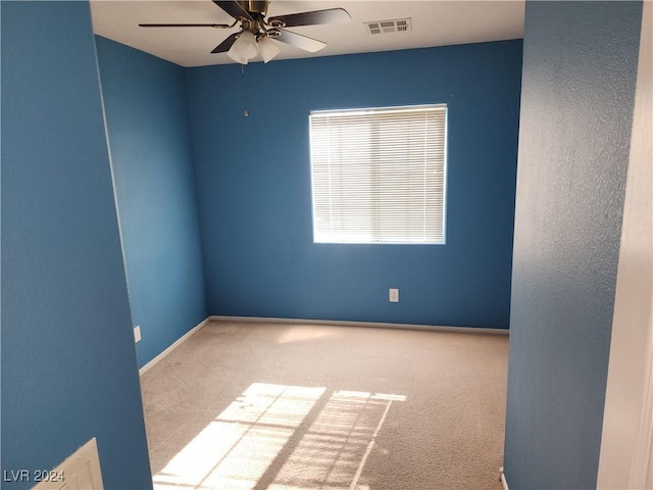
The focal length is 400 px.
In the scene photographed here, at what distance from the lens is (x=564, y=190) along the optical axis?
1.11m

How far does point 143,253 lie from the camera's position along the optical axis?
129 inches

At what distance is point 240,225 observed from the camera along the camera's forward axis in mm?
4016

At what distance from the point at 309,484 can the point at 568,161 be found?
1888 mm

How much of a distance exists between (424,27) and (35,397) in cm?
305

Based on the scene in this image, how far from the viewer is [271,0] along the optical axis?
2281 mm

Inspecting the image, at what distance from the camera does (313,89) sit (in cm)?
361

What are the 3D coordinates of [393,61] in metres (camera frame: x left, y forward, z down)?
(-0.57, 3.42, -1.57)

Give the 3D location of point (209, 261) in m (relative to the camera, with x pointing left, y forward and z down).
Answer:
(1.22, 4.18, 0.18)

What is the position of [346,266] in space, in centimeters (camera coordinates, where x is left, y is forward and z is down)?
(-19, 389, 21)

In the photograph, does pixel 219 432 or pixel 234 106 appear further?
pixel 234 106

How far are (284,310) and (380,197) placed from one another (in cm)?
152

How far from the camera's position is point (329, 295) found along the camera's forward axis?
398 cm

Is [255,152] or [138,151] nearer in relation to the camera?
[138,151]

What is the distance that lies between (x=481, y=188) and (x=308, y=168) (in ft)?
5.11

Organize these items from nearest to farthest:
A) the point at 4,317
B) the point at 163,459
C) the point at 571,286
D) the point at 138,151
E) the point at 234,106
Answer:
the point at 4,317 < the point at 571,286 < the point at 163,459 < the point at 138,151 < the point at 234,106

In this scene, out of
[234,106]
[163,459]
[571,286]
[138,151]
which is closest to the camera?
[571,286]

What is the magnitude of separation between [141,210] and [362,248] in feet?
6.46

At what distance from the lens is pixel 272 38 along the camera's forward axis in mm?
2281

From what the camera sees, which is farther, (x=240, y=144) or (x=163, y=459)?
(x=240, y=144)

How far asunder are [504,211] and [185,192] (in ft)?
9.67

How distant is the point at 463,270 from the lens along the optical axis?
3656mm

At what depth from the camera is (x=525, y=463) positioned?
158 cm
